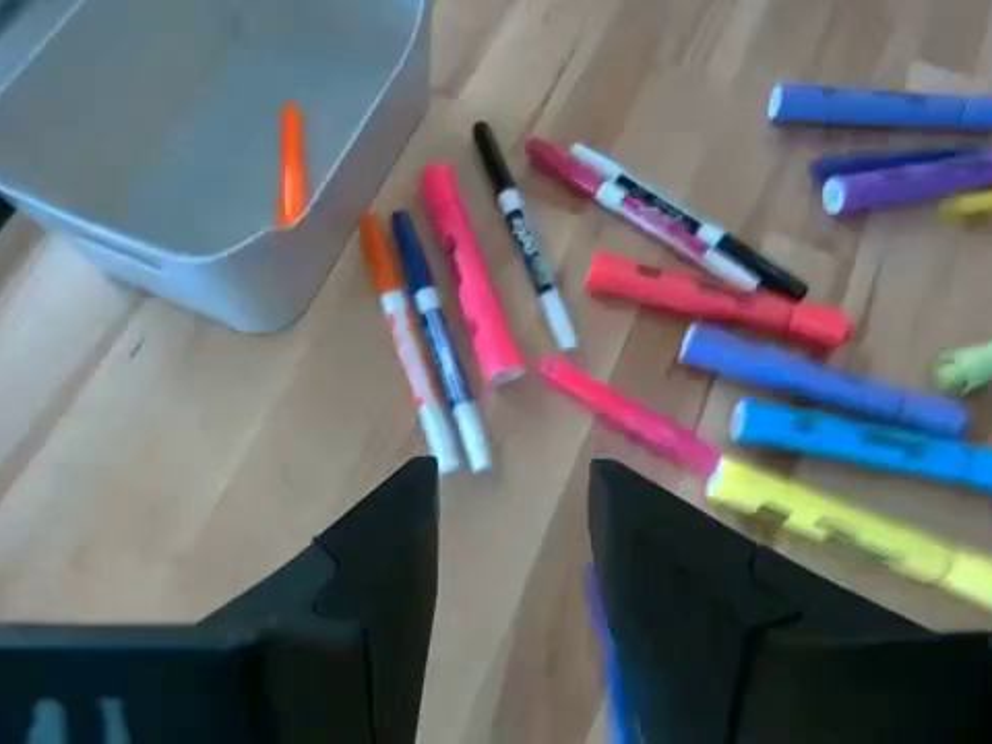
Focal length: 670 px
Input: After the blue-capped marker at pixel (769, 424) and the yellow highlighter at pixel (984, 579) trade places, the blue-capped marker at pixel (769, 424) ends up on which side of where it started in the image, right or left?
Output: right
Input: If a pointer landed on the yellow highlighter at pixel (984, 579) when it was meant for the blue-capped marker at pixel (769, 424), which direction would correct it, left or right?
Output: left
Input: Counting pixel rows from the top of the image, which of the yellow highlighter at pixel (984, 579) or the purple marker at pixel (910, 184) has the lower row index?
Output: the purple marker
